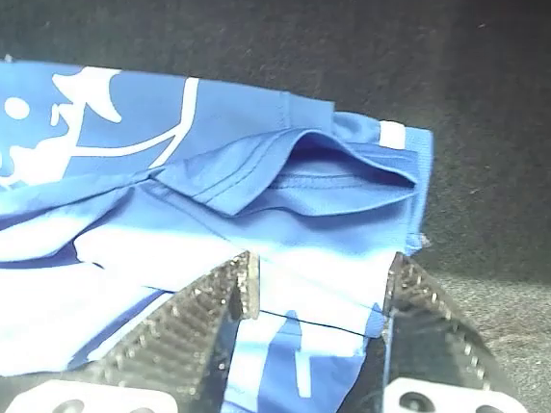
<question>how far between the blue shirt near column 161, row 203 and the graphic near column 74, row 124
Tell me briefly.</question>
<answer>I'd say 6.0 cm.</answer>
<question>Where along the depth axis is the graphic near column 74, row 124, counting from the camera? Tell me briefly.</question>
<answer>Around 22.0 cm.</answer>
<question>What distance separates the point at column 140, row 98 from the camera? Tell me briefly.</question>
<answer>About 21.8 cm.</answer>
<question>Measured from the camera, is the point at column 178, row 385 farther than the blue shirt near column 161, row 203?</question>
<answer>No</answer>
